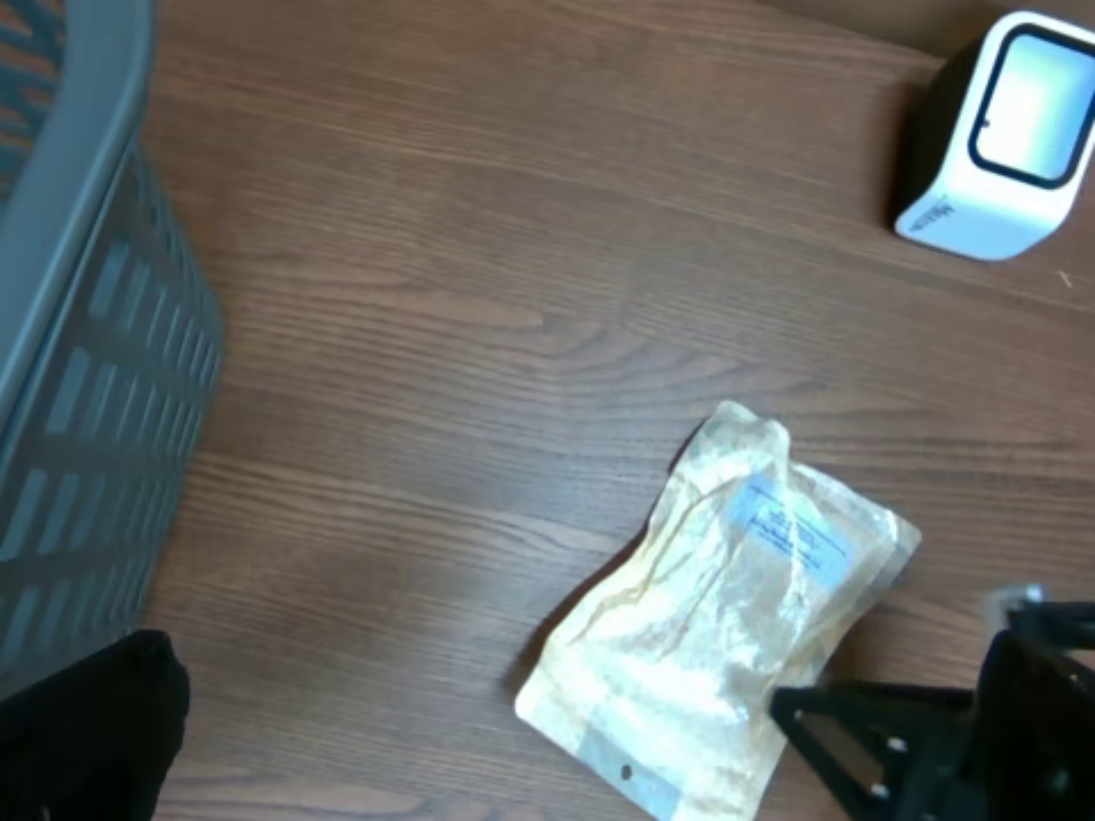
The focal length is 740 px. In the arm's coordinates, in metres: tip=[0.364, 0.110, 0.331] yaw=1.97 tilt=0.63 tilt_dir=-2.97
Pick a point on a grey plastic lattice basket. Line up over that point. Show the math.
Grey plastic lattice basket: pixel (19, 331)
Spot straight below the gripper: (446, 562)
Offset right in the image ≈ -0.103 m
Offset up in the image ≈ 0.060 m
Image right, in the arm's axes = (cos(yaw), sin(yaw)) = (cos(1.97), sin(1.97)) = (-0.389, 0.921)
Image up, in the arm's axes = (-sin(yaw), cos(yaw)) = (-0.921, -0.389)
Move = offset right × image right + offset up × image up = -0.103 × (-0.389, 0.921) + 0.060 × (-0.921, -0.389) = (-0.015, -0.118) m
New position = tip + move = (0.364, 0.110) + (-0.015, -0.118) = (0.349, -0.008) m
Distance to move = √((-0.015)² + (-0.118)²) = 0.119 m
Lined up already (within 0.02 m)? 0.119 ≥ 0.02, so no
